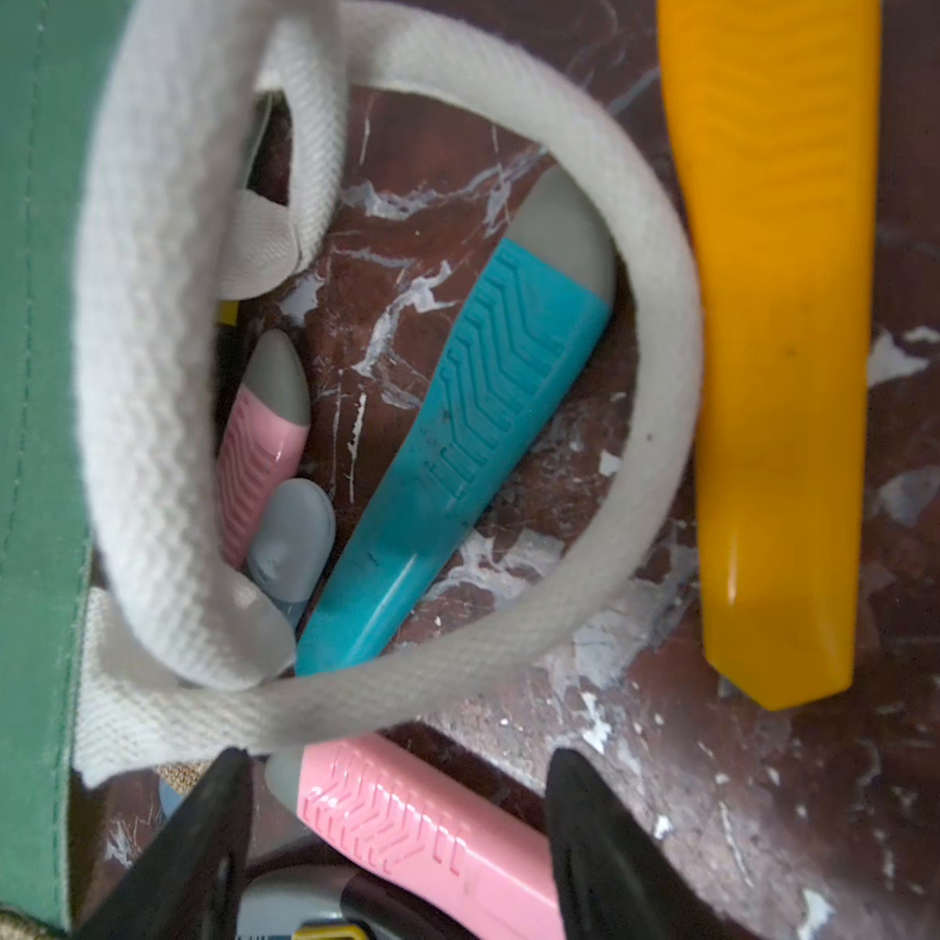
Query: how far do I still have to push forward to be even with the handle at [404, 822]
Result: Something like 2.6 cm.
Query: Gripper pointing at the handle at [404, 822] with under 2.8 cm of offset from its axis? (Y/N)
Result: N
